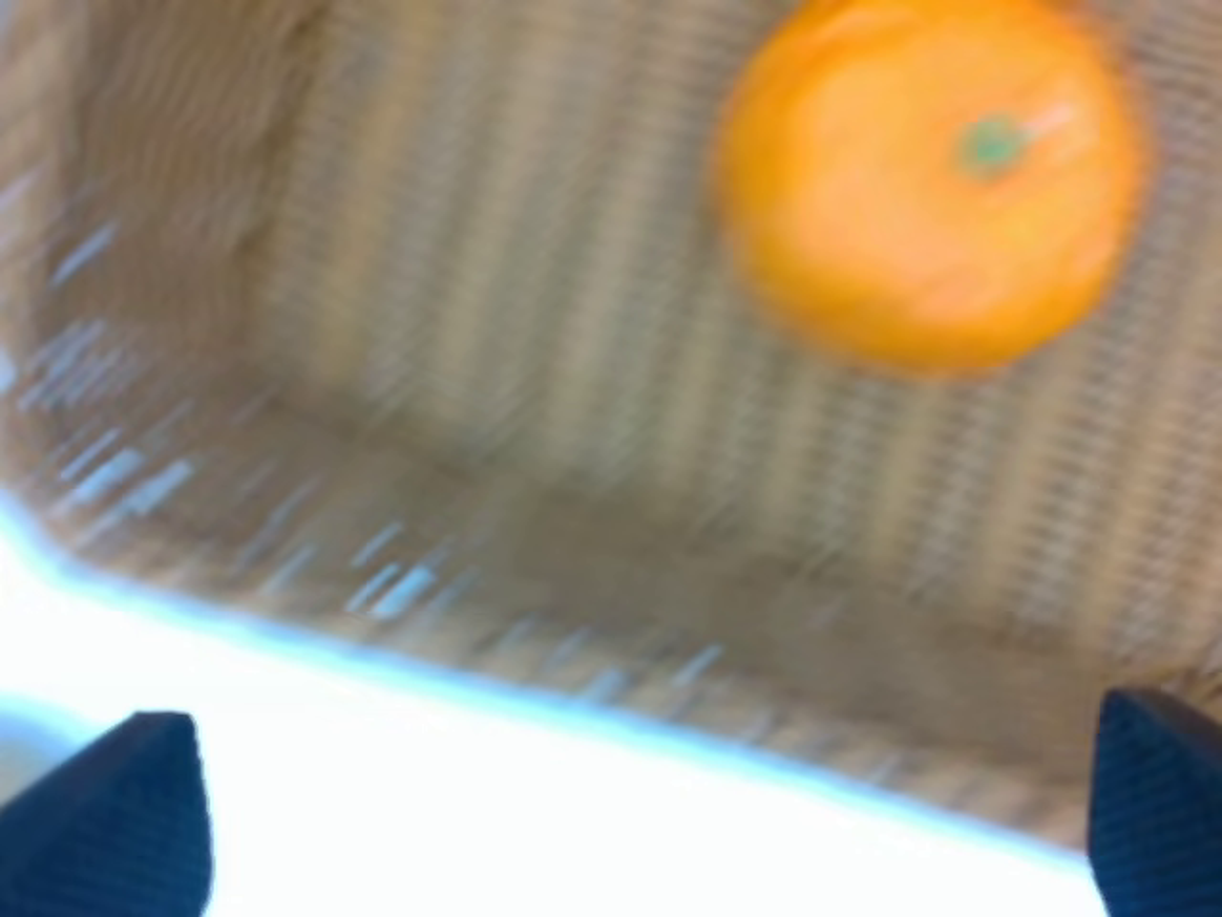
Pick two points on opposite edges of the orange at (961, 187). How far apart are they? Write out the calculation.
Actual size ~ 8.0 cm
Edges: (716, 187), (1140, 187)
Size in the image = 1140 - 716 = 424 px
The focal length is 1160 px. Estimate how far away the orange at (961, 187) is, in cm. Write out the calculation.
Distance from the camera = focal length * actual size / size in the image = 1160 * 8.0 / 424 = 21.9 cm
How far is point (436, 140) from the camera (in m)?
0.25
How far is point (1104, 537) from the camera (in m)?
0.27
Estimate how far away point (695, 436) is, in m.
0.26
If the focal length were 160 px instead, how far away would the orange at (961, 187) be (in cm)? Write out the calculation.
Distance from the camera = focal length * actual size / size in the image = 160 * 8.0 / 424 = 3.0 cm
